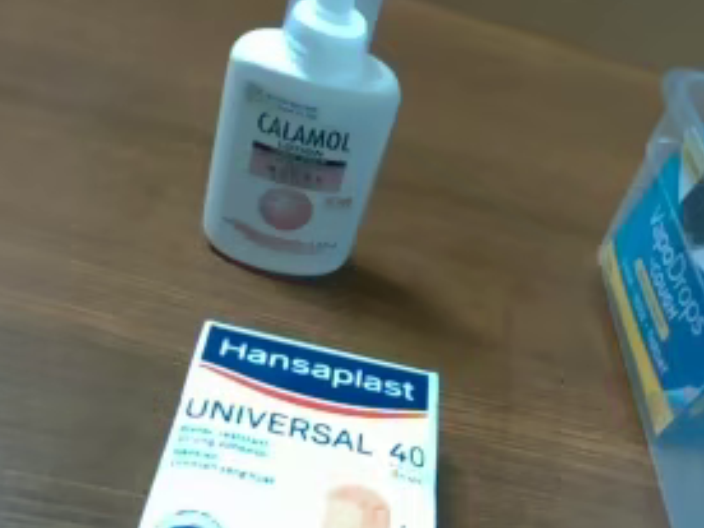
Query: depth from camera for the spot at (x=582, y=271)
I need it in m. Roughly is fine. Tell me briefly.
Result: Somewhere near 0.41m.
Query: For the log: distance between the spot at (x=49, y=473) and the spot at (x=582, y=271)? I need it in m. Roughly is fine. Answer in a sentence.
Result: The distance is about 0.26m.
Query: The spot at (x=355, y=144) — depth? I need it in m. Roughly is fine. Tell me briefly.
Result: Estimated at 0.30m.
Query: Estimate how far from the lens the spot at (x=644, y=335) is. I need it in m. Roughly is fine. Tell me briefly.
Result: Depth: 0.34m.
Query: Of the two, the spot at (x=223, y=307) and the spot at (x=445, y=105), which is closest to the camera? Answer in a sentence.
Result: The spot at (x=223, y=307) is closer to the camera.
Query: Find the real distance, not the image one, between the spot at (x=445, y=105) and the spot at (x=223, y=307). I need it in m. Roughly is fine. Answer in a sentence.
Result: That's roughly 0.23m.
